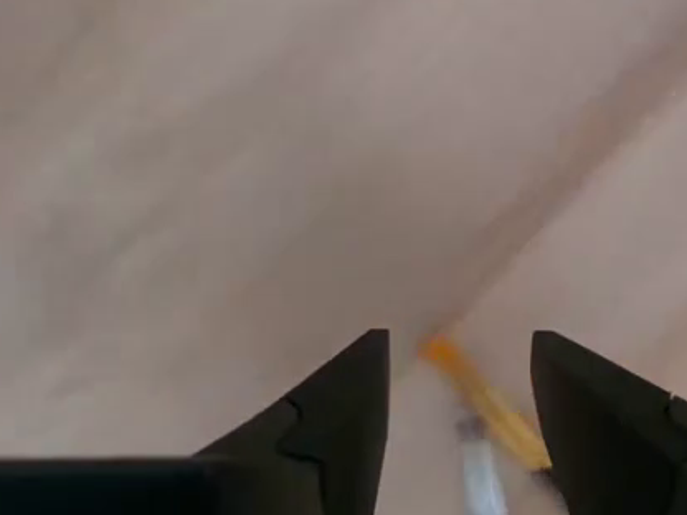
Q1. Along the gripper's axis, how far is the brush @ (481, 431) ahead of the jaws, in millimetres? Answer in a sentence.
A1. Moving straight along its axis, the tool tip reaches the level of the brush @ (481, 431) after 22 millimetres.

Q2. For the brush @ (481, 431), what's the left/right correction for the gripper, in millimetres? Answer in a sentence.
A2. I need to move sideways to line up with the brush @ (481, 431), and the move is 7 millimetres to the right.

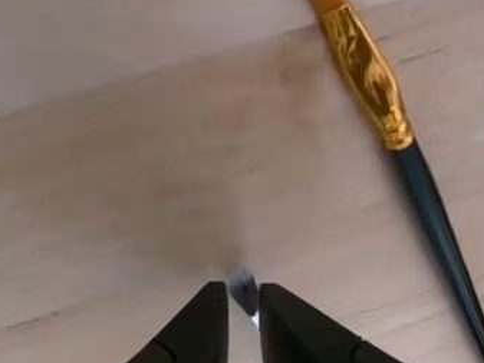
Q3. Along the gripper's axis, how far is the orange-bristled brush @ (371, 81) ahead of the jaws, in millimetres? Answer in a sentence.
A3. Moving straight along its axis, the tool tip reaches the level of the orange-bristled brush @ (371, 81) after 7 millimetres.

Q4. For the orange-bristled brush @ (371, 81), what's the left/right correction for the gripper, in millimetres? Answer in a sentence.
A4. I need to move sideways to line up with the orange-bristled brush @ (371, 81), and the move is 26 millimetres to the right.

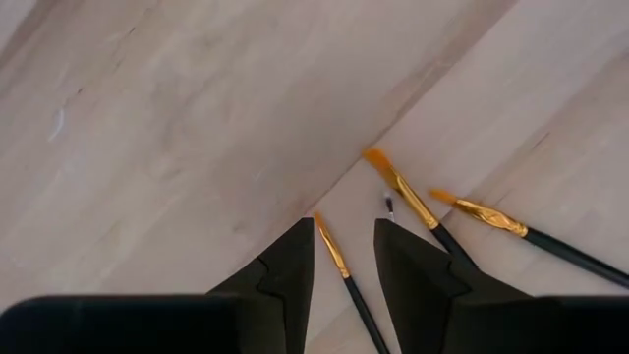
Q5. Along the gripper's axis, how far is the brush @ (346, 272) ahead of the jaws, in millimetres? Answer in a sentence.
A5. Moving straight along its axis, the tool tip reaches the level of the brush @ (346, 272) after 26 millimetres.

Q6. For the brush @ (346, 272), what's the left/right correction for the gripper, in millimetres? Answer in a sentence.
A6. I need to move sideways to line up with the brush @ (346, 272), and the move is 3 millimetres to the right.

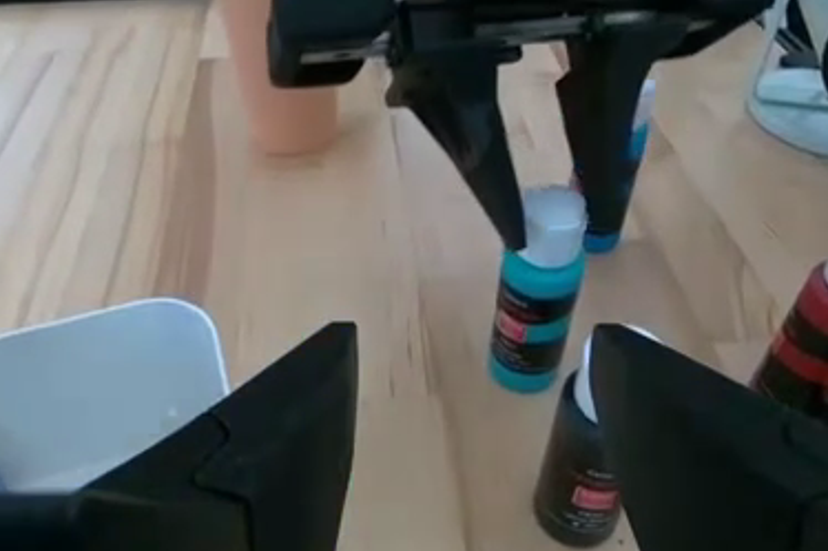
Q7. Along the gripper's axis, how far is the peach cup @ (244, 49) ahead of the jaws, in millimetres? Answer in a sentence.
A7. Moving straight along its axis, the tool tip reaches the level of the peach cup @ (244, 49) after 329 millimetres.

Q8. For the peach cup @ (244, 49), what's the left/right correction for the gripper, in millimetres? Answer in a sentence.
A8. I need to move sideways to line up with the peach cup @ (244, 49), and the move is 109 millimetres to the left.

